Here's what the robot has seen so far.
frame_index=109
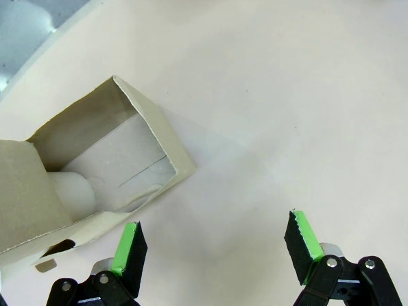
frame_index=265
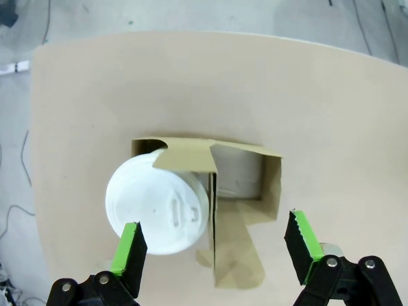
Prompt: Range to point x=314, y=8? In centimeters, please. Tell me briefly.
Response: Estimated at 119.3 centimeters.

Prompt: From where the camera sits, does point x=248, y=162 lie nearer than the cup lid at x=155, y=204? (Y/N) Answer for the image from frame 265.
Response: N.

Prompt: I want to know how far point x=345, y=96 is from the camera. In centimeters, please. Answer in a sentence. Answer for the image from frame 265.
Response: It's roughly 37.1 centimeters from the lens.

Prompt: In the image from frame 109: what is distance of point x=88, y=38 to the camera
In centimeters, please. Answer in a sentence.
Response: It's roughly 27.1 centimeters from the lens.

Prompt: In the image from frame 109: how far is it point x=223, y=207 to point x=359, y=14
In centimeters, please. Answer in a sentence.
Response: The distance is about 28.3 centimeters.

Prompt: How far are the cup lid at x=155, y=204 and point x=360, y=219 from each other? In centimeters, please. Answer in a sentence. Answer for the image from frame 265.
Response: My estimate is 39.2 centimeters.

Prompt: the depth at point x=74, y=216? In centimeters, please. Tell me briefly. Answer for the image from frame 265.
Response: About 37.1 centimeters from the camera.

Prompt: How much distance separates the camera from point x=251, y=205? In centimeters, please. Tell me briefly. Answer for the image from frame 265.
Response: About 37.1 centimeters.

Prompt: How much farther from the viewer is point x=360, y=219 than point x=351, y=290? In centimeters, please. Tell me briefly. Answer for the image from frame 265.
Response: Around 30.7 centimeters, I think.

